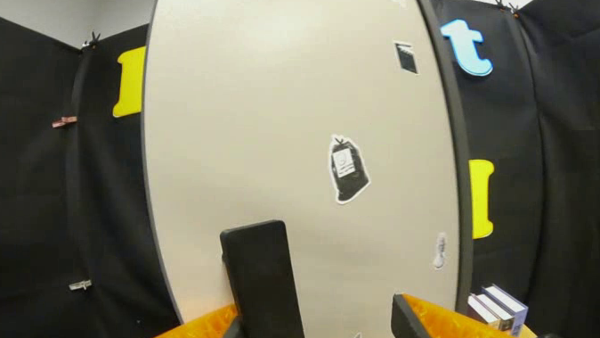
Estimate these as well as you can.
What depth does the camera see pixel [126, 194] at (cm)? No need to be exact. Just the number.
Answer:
78
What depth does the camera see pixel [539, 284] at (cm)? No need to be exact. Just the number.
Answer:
72
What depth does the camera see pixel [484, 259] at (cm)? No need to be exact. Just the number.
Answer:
79
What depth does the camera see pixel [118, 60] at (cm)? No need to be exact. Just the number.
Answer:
81
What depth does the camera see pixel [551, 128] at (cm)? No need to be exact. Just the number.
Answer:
71
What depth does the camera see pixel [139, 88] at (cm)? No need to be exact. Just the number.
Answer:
80
